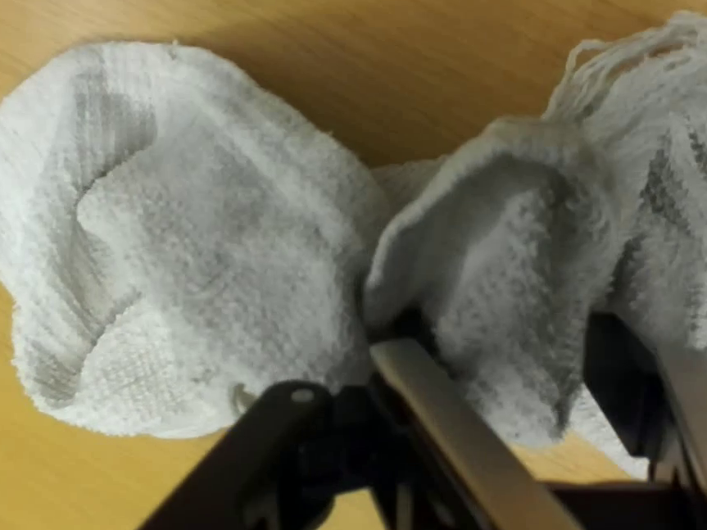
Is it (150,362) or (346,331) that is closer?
(346,331)

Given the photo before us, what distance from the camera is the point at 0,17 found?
242 mm

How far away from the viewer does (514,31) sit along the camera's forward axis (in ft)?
0.598

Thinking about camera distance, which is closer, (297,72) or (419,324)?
(419,324)

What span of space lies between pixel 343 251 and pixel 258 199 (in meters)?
0.036

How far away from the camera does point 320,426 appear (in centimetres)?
11.0

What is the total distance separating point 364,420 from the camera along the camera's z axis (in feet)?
0.383

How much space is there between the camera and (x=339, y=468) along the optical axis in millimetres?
115

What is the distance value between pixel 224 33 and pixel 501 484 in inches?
7.26

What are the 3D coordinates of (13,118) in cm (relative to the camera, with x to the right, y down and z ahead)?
(-12.2, -5.3, 22.6)

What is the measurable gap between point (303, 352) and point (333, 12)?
0.114 meters

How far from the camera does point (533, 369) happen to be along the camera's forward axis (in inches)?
5.21

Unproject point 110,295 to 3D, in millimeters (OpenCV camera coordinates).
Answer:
(-85, 11, 219)

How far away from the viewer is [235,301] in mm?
169

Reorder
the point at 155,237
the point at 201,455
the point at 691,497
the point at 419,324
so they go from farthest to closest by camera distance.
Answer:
the point at 201,455 → the point at 155,237 → the point at 419,324 → the point at 691,497

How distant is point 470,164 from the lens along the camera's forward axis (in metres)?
0.128

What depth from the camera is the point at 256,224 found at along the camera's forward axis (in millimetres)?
177

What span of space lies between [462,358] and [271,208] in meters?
0.074

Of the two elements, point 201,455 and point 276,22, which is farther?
point 201,455

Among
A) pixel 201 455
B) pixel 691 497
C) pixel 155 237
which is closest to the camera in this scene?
pixel 691 497

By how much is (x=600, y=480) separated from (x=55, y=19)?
0.894ft

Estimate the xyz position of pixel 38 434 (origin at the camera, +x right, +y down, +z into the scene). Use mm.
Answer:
(-160, 86, 319)

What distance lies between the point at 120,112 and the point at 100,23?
0.043 meters
